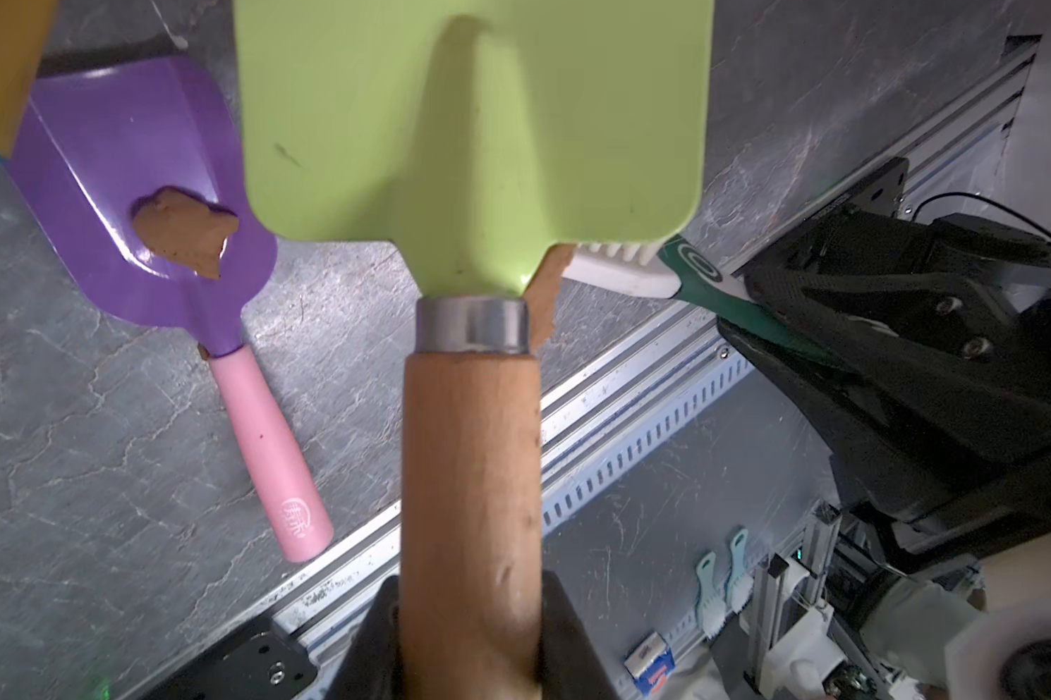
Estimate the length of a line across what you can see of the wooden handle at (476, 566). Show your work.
Physical size ≈ 1.9 cm
Opposite edges: (401, 566), (540, 566)
Size in the image = 540 − 401 = 139 px
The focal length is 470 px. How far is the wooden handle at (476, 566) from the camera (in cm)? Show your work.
Distance from the camera = focal length × physical size / size in the image = 470 × 1.9 / 139 = 6.4 cm
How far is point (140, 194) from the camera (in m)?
0.170
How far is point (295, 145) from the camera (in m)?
0.073
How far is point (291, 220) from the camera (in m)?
0.075
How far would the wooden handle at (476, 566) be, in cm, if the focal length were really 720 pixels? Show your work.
Distance from the camera = focal length × physical size / size in the image = 720 × 1.9 / 139 = 9.8 cm
